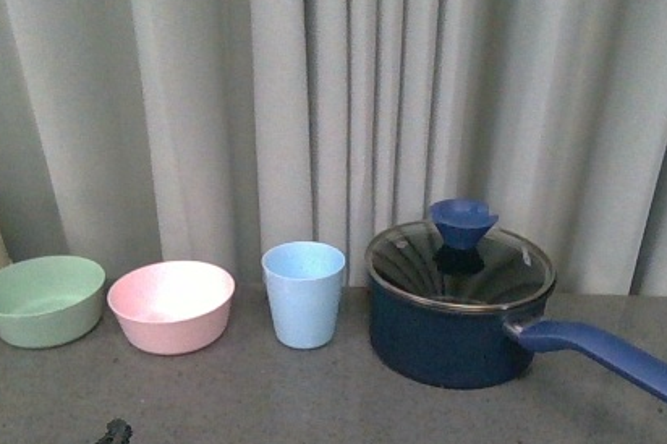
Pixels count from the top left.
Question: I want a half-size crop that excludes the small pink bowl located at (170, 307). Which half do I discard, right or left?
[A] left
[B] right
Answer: [A]

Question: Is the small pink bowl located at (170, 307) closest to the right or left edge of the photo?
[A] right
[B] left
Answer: [B]

